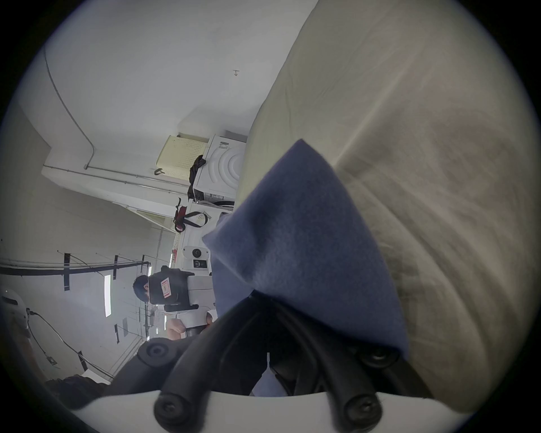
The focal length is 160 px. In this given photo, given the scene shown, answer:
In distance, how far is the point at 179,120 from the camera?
1199 millimetres

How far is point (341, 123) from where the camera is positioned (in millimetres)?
107

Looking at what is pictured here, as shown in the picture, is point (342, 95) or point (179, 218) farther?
point (179, 218)

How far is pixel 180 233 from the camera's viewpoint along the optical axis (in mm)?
998

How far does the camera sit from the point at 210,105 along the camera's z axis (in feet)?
3.464

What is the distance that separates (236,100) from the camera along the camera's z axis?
1.017 meters

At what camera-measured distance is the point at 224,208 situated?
117.2cm

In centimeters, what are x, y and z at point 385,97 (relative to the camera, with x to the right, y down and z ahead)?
(7.1, -7.4, 6.3)

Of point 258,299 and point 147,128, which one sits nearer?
point 258,299

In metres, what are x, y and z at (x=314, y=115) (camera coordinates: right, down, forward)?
(0.050, -0.118, 0.158)

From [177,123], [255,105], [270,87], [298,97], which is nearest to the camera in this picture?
[298,97]

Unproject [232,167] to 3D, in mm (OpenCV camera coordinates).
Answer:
(-308, -397, 1235)

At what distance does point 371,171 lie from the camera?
0.249 ft

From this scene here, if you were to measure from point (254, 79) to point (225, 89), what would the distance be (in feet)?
0.793

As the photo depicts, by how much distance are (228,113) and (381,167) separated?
1.440 m

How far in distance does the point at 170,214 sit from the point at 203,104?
1623 mm

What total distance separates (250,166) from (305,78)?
17.19 inches

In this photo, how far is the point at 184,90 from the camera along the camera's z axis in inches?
34.48

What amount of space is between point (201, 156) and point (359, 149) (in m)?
1.376

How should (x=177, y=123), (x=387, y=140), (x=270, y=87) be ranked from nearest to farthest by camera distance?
(x=387, y=140) → (x=270, y=87) → (x=177, y=123)

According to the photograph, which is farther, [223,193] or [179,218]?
[223,193]

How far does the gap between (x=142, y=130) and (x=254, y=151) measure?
1.693 metres

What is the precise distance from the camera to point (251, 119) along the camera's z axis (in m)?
1.201
